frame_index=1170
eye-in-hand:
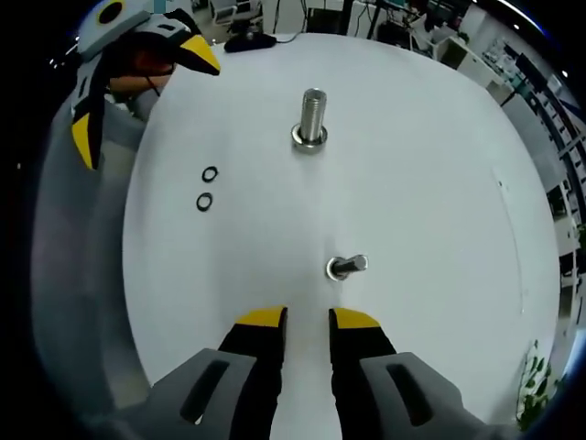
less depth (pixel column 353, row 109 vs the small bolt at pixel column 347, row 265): small bolt at pixel column 347, row 265
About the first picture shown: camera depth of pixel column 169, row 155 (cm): 18.3
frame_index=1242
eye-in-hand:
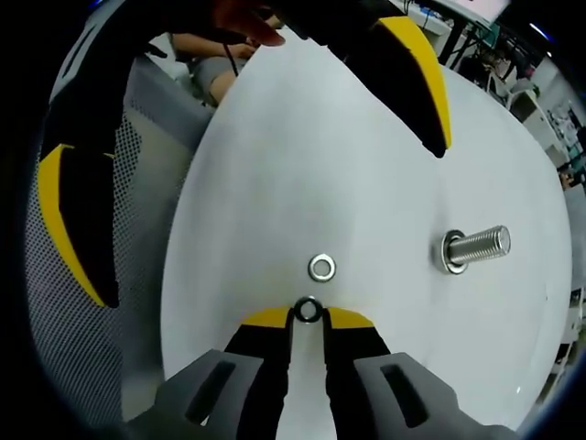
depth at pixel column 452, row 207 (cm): 13.9
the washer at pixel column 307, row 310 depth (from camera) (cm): 12.1
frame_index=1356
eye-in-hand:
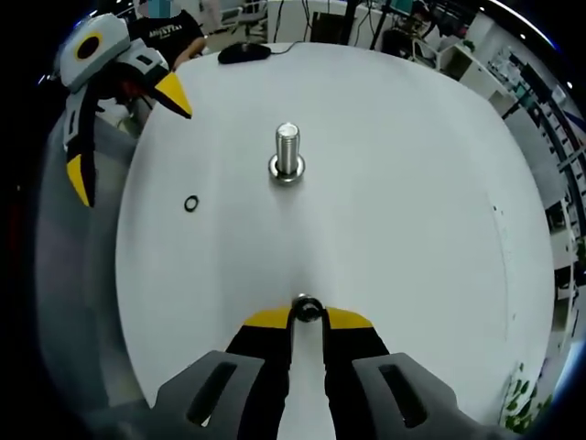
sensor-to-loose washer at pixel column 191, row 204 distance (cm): 18.1
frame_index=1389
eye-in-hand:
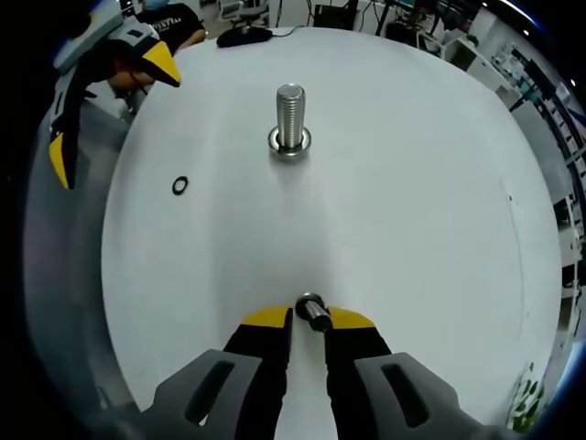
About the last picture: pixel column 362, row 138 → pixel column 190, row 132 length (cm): 18.0
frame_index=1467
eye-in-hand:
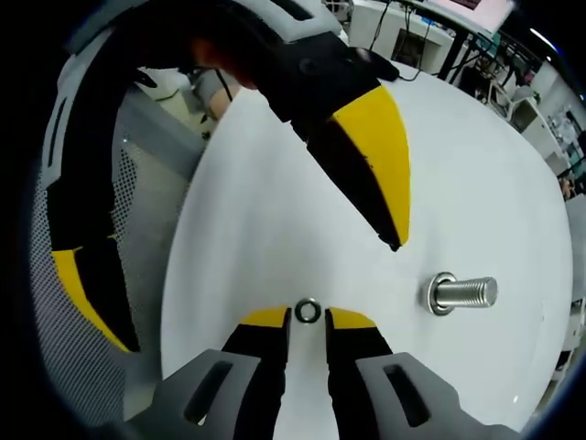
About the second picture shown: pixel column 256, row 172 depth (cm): 14.7
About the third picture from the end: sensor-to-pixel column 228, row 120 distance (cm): 21.8
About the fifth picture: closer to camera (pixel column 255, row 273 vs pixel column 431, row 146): pixel column 255, row 273
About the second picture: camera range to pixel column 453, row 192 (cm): 14.2
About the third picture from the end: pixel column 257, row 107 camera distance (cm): 22.7
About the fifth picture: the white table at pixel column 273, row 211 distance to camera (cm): 15.2
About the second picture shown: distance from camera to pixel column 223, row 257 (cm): 13.1
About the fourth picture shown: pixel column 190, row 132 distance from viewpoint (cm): 16.9
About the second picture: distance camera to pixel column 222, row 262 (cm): 13.0
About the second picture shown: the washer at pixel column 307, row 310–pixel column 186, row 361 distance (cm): 11.3
